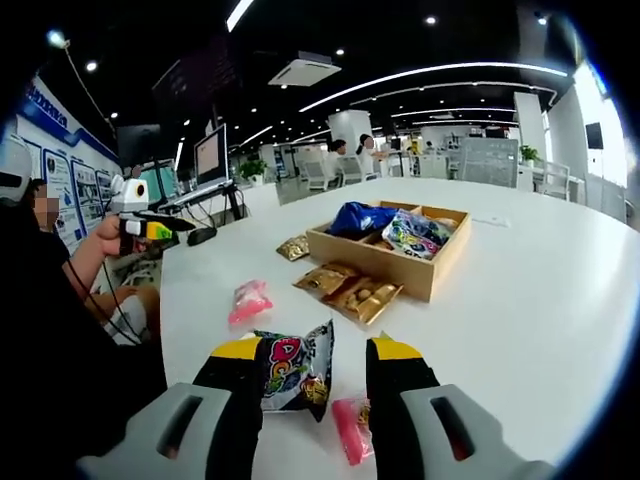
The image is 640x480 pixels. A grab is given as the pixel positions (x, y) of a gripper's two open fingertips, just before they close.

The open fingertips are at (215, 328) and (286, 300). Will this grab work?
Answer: Yes

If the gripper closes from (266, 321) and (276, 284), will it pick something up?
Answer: No

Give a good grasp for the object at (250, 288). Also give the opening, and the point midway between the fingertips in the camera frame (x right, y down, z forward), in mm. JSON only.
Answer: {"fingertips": [[226, 312], [275, 297]], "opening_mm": 63, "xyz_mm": [-77, 72, 233]}

